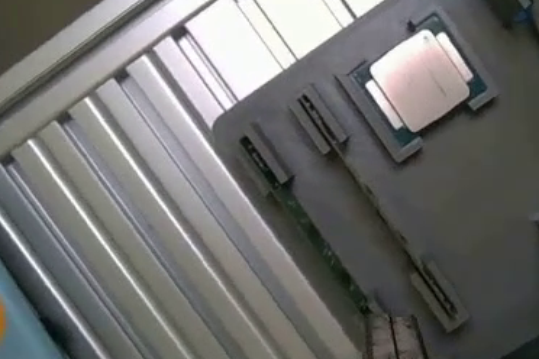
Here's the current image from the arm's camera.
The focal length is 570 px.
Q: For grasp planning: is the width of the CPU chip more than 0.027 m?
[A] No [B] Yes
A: B
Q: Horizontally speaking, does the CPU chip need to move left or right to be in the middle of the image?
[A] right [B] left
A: B
